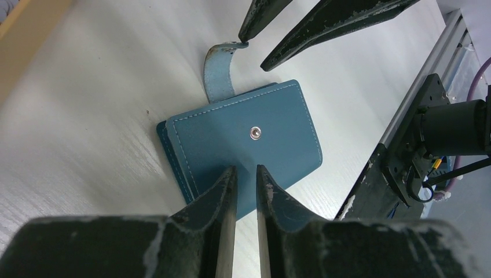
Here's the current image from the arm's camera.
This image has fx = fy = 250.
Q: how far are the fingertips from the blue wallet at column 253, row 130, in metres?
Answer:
0.029 m
